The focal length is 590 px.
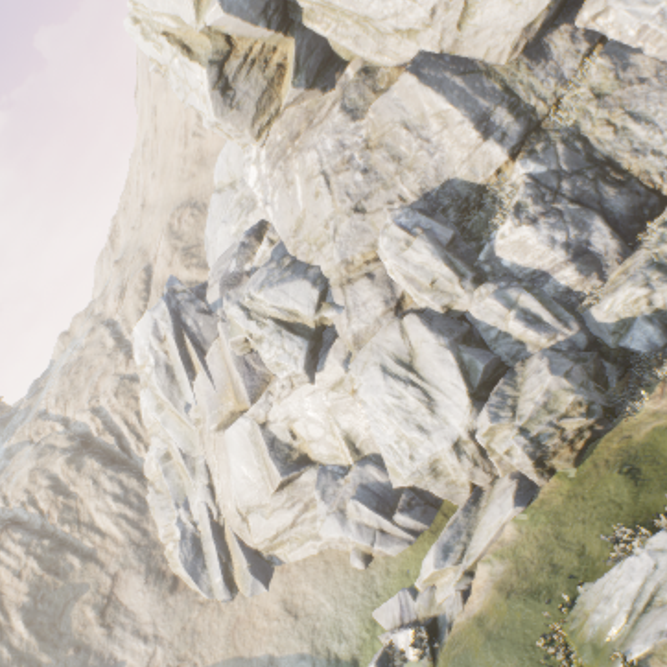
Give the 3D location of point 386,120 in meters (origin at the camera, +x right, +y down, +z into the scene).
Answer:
(1.73, -7.91, 24.51)

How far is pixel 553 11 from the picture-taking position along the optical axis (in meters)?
21.4

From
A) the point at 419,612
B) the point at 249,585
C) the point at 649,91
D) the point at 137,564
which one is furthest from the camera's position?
the point at 137,564

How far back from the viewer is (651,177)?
20.9 meters

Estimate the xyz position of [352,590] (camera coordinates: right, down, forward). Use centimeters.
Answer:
(72, 1019, 2256)

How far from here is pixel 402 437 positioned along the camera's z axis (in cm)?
2188

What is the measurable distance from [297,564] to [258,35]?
73.7 ft

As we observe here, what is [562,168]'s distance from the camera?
21510 mm

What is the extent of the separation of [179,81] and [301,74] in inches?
268

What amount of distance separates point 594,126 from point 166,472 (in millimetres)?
25766

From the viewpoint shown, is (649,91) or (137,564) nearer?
(649,91)

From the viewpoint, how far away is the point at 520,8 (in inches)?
841

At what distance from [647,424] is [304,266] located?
14.5 metres

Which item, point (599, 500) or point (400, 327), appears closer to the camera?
point (599, 500)

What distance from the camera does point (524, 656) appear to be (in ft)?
48.2

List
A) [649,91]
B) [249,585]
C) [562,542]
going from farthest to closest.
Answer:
1. [249,585]
2. [649,91]
3. [562,542]

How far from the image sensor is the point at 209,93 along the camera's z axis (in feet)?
89.9

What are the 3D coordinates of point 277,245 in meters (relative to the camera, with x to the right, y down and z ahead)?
(-2.85, -3.97, 28.64)

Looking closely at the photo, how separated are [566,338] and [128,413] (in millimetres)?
29693

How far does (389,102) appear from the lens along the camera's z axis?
24285 mm

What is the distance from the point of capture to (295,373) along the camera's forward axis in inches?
1016

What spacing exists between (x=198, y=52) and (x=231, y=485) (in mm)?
19873

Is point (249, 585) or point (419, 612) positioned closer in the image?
point (419, 612)
